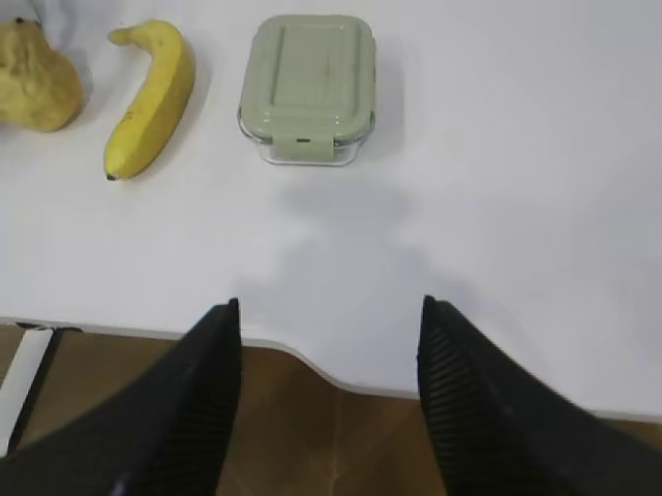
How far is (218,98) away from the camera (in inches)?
18.76

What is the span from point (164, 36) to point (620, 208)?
41.4cm

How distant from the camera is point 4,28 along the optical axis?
40.1 cm

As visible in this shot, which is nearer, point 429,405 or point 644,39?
point 429,405

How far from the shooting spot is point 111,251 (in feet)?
1.280

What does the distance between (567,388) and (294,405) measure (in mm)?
840

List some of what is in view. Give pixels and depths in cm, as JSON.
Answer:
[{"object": "pear", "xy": [35, 84], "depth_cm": 41.5}]

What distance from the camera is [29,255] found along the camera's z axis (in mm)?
390

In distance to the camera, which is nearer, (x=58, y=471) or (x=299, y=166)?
(x=58, y=471)

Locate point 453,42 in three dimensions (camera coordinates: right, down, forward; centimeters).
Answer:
(12.0, -18.6, 50.8)

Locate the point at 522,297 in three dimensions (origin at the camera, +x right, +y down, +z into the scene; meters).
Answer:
(0.133, 0.048, 0.359)

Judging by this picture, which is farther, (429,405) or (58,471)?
(429,405)

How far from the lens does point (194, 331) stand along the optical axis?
0.334ft

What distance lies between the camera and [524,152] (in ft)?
1.408

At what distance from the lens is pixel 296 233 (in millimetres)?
395

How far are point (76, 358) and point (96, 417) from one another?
1282 mm

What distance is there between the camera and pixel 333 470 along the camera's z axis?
3.326 feet

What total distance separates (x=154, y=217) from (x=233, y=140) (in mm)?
98
